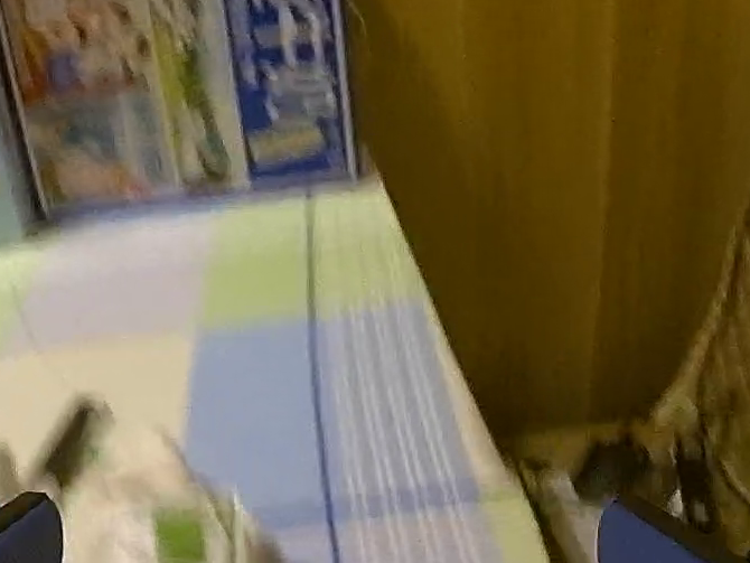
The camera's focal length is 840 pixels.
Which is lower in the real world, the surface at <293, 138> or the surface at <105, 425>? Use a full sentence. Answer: The one that's lower is the surface at <105, 425>.
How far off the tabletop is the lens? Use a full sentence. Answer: The camera is 11.9 inches above the tabletop.
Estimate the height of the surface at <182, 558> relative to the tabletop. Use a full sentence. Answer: Measured up from the tabletop, the surface at <182, 558> is at 2.0 inches.
